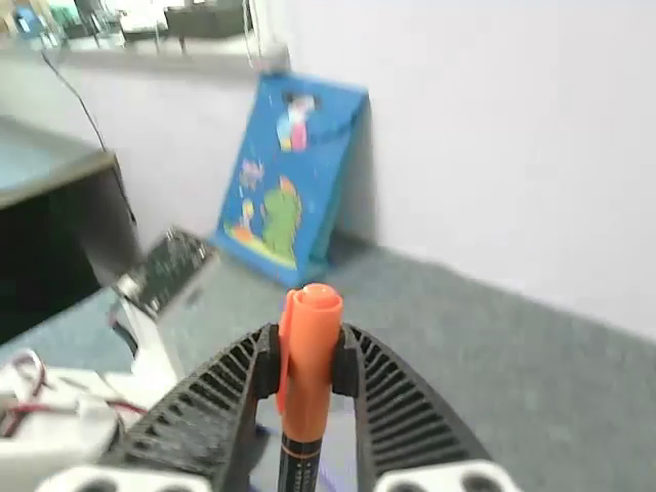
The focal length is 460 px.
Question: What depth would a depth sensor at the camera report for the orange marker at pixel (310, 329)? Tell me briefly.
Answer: 12.0 cm, roughly.

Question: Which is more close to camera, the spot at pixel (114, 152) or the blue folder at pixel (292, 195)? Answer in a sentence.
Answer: The blue folder at pixel (292, 195) is closest.

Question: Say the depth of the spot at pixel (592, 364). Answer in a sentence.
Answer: I'd say 46.7 cm.

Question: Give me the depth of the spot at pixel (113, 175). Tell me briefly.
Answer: About 134.5 cm from the camera.

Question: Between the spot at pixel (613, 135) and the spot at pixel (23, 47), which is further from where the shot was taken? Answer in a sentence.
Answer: That would be the spot at pixel (23, 47).

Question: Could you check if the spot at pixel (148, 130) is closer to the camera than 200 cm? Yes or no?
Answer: yes

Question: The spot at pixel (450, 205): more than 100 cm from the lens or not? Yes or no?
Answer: no

